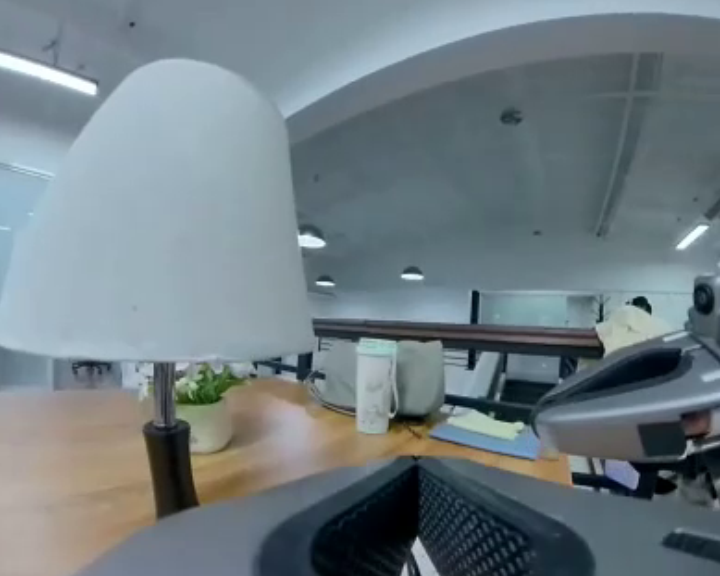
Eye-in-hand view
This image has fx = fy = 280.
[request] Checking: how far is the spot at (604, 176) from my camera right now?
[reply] The camera is 2.76 m from the spot at (604, 176).
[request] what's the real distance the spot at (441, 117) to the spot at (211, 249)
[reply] approx 3.30 m
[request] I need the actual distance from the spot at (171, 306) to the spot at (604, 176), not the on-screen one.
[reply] Best guess: 4.49 m.
